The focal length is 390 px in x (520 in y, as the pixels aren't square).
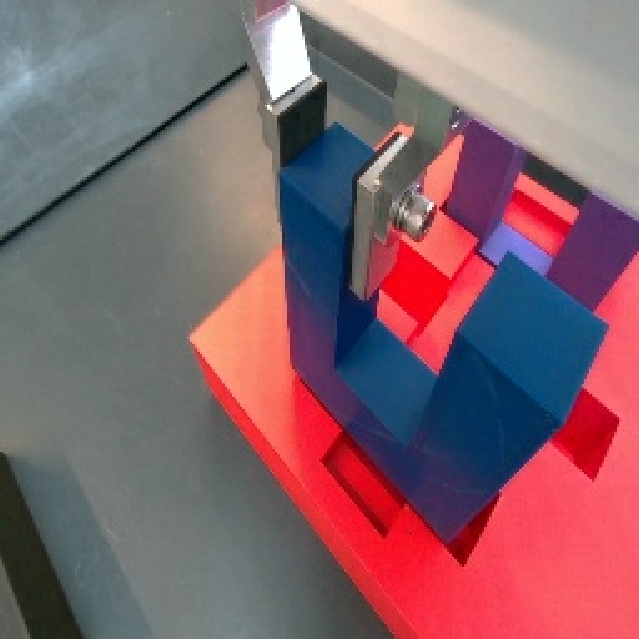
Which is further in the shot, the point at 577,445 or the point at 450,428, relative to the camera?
the point at 577,445

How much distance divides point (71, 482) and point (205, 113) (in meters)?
0.294

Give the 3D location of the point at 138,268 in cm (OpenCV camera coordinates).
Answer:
(-14.4, -3.2, 32.1)

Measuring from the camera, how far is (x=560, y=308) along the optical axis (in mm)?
112

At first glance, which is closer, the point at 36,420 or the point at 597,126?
the point at 597,126

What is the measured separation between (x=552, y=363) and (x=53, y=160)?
1.336 ft

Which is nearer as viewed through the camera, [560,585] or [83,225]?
[560,585]

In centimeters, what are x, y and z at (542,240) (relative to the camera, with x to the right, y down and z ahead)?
(15.9, -4.0, 26.6)

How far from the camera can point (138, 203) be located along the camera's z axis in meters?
0.354

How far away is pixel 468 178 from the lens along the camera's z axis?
0.796ft

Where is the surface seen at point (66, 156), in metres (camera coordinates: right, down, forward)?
(-0.228, -0.113, 0.357)

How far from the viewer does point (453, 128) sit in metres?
0.102

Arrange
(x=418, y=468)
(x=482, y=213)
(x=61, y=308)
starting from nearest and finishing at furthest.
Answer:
(x=418, y=468)
(x=482, y=213)
(x=61, y=308)

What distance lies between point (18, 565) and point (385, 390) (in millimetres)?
195

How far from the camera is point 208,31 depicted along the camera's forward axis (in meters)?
0.419

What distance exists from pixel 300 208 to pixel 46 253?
0.298 metres

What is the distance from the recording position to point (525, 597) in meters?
0.166

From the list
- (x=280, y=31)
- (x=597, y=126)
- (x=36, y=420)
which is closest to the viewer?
(x=597, y=126)

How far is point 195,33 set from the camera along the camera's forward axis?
0.413 m

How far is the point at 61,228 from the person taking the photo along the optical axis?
1.129 ft

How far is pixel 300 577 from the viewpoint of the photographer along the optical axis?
0.221m

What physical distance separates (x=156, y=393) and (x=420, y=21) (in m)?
0.253

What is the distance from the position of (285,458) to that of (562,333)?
0.131 m
